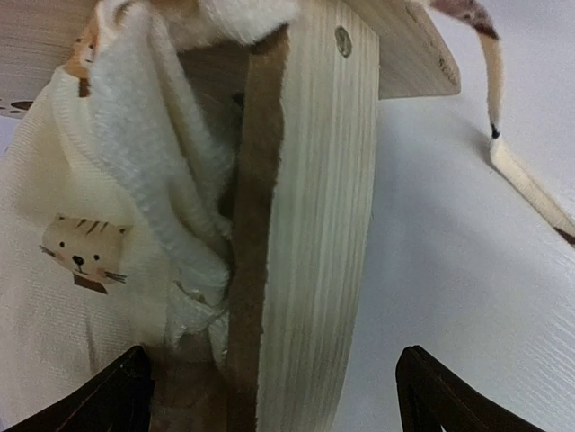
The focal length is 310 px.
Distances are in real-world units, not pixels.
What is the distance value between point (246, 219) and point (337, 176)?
2.8 centimetres

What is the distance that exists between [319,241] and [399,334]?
0.125 m

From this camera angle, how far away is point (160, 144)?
0.195ft

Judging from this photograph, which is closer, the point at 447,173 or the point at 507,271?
the point at 507,271

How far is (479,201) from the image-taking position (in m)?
0.135

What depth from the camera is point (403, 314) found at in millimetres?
164

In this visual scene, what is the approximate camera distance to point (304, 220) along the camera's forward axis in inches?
2.92

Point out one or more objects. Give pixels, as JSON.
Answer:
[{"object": "cushion", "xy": [81, 225]}]

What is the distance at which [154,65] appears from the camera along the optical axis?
5.7 centimetres

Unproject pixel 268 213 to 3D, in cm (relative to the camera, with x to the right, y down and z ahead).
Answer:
(-0.2, 0.1, 6.7)

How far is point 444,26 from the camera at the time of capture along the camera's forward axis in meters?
0.141

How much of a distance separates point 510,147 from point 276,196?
0.438 ft

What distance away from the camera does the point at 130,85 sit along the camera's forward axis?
5.4 cm

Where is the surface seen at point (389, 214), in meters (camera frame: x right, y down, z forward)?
(0.065, 0.002, 0.173)

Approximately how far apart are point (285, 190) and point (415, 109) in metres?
0.131

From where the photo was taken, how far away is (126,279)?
8.6 cm

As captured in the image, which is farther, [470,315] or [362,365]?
[362,365]

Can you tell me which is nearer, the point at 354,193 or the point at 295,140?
the point at 295,140
